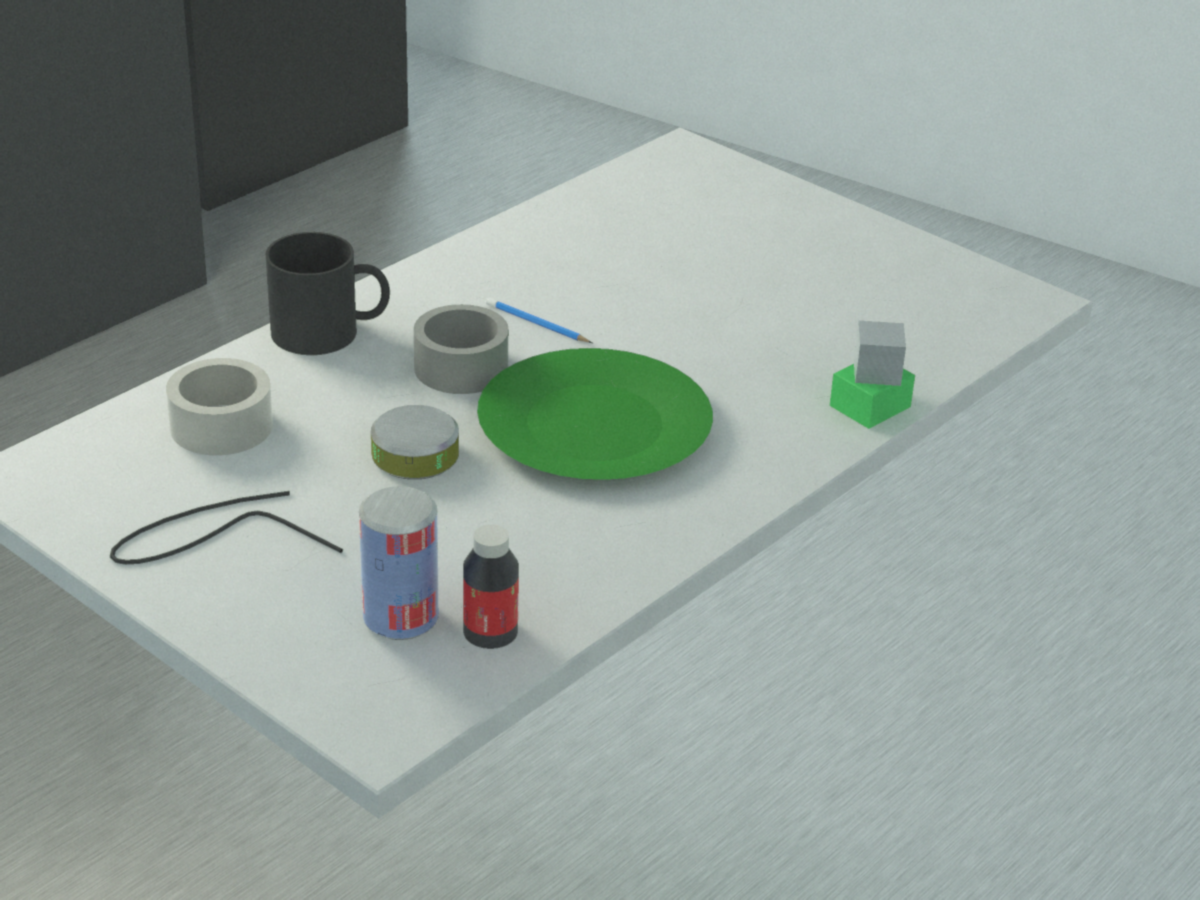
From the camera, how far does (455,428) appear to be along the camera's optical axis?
6.614 ft

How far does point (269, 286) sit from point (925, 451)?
1.822 m

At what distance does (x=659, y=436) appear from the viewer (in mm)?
2070

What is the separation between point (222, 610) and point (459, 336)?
47.7cm

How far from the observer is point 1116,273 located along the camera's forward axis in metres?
4.272

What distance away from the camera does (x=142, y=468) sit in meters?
2.003

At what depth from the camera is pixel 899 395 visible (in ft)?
6.920

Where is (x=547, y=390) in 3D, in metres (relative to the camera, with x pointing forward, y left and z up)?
(2.129, 0.053, 0.060)

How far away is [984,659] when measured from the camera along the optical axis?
3260mm

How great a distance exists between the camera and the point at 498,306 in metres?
2.262

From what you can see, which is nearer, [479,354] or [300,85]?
[479,354]

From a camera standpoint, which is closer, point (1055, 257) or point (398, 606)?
point (398, 606)

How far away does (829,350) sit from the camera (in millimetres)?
2221

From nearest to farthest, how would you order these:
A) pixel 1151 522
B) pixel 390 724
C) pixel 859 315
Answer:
pixel 390 724, pixel 859 315, pixel 1151 522

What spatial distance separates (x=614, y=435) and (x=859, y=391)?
0.249 metres

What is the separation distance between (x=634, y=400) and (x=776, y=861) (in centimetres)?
100.9

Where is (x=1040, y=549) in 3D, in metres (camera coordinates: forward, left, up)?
(3.498, -0.736, -0.166)
